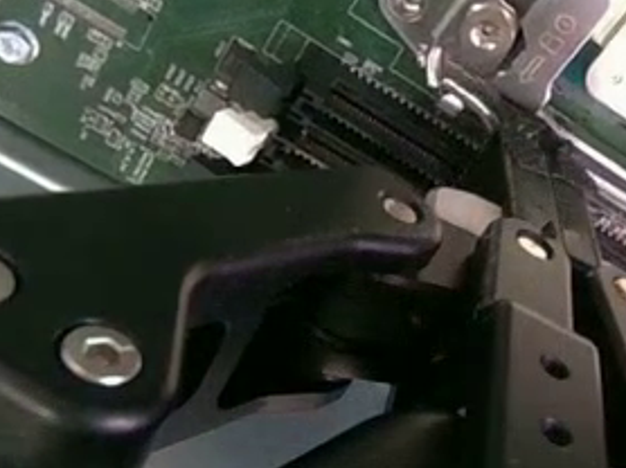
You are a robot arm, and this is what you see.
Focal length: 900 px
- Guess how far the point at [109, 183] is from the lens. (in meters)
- 0.178 meters.
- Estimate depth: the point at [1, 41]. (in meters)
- 0.163 meters.
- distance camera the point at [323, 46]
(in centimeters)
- 15.2 centimeters.
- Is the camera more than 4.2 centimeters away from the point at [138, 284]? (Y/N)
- Y.
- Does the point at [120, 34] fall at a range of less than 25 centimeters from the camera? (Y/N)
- Y.
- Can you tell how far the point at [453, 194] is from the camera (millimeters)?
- 129 millimeters.
